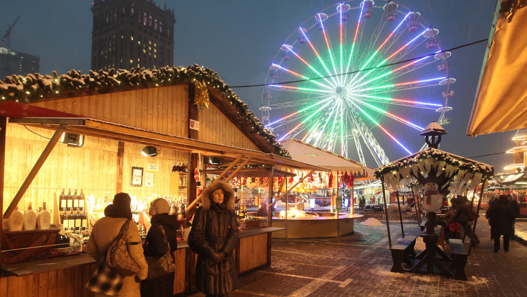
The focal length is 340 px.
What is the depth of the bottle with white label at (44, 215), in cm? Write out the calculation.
Edges: (44, 202), (43, 229)
True span ≈ 35.4 cm
Apparent span = √((44 - 43)² + (229 - 202)²) = 27 px
Distance from the camera = focal length × true span / apparent span = 340 × 35.4 / 27 = 445.8 cm
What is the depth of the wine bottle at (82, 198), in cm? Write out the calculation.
Edges: (81, 189), (81, 210)
True span ≈ 33.3 cm
Apparent span = 210 - 189 = 21 px
Distance from the camera = focal length × true span / apparent span = 340 × 33.3 / 21 = 539.1 cm
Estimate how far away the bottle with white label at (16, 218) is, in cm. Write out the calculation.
Edges: (17, 206), (16, 231)
True span ≈ 29.1 cm
Apparent span = √((17 - 16)² + (231 - 206)²) = 25 px
Distance from the camera = focal length × true span / apparent span = 340 × 29.1 / 25 = 395.8 cm
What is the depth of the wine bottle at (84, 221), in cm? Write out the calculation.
Edges: (84, 210), (84, 230)
True span ≈ 31.1 cm
Apparent span = 230 - 210 = 20 px
Distance from the camera = focal length × true span / apparent span = 340 × 31.1 / 20 = 528.7 cm
